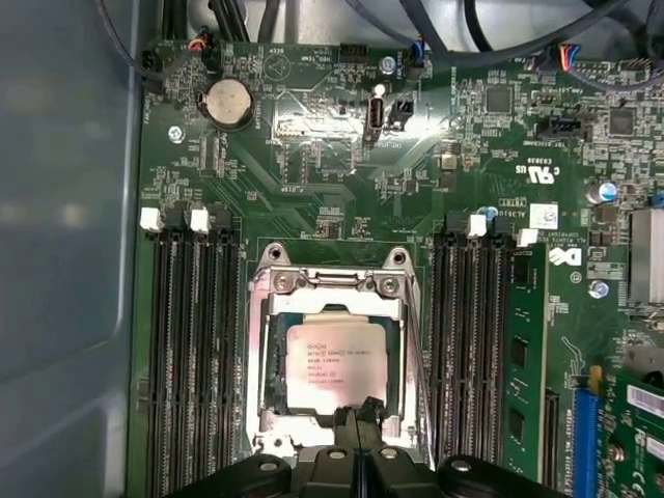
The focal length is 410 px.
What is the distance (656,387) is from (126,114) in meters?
0.24

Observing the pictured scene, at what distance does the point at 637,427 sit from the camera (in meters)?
0.15

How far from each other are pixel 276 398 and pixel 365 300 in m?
0.06

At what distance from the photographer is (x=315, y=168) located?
18.7 centimetres

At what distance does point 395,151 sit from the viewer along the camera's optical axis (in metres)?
0.19

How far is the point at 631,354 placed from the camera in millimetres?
164

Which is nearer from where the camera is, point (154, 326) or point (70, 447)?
point (70, 447)

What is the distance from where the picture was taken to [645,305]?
189 millimetres

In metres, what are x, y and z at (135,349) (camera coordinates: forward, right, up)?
(0.183, -0.087, -0.042)

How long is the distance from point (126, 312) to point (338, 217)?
0.10 metres

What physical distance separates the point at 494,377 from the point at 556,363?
3.2cm

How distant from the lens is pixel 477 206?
0.19 metres

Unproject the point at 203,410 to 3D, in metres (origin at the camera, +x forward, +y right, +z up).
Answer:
(0.183, -0.057, -0.070)

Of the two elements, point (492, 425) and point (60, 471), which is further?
point (492, 425)

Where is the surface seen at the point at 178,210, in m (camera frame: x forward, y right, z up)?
(0.168, -0.062, 0.018)

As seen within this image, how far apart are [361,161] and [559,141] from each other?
9.3 cm

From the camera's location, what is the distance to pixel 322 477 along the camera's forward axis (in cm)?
9.8

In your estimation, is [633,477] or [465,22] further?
[465,22]

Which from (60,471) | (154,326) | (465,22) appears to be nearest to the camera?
(60,471)

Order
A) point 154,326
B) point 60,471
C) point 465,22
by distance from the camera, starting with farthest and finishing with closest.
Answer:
1. point 465,22
2. point 154,326
3. point 60,471

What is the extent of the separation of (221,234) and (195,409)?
79 millimetres

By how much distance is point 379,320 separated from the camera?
0.18m

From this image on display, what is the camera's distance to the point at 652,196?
0.617 feet
